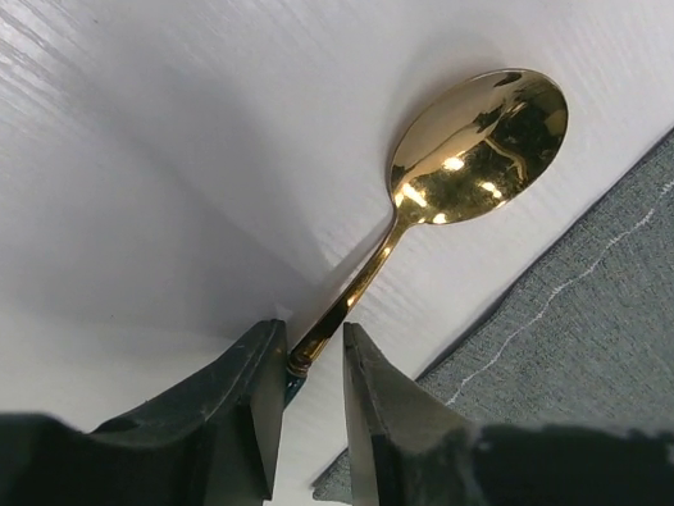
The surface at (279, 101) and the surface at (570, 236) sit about 10.4 cm from each other.
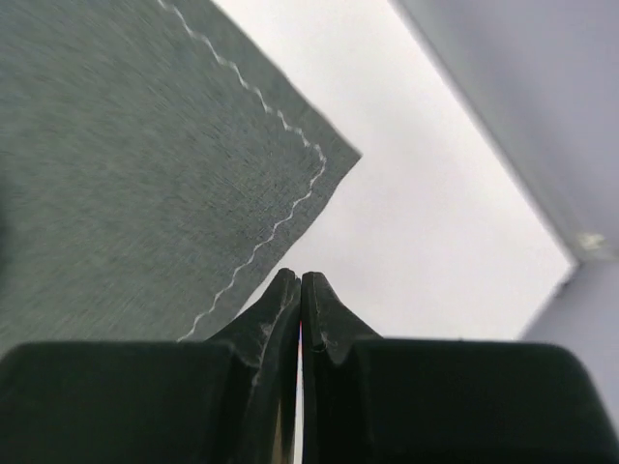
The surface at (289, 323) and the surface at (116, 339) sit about 22.4 cm from each other.
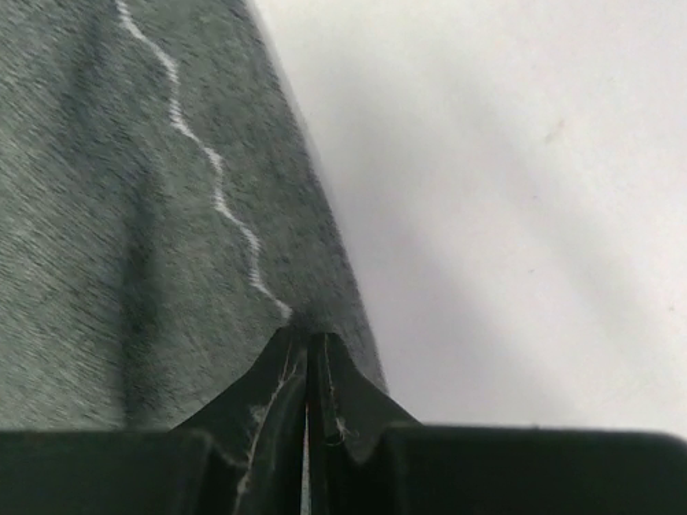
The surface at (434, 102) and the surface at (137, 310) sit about 9.0 cm from each other.
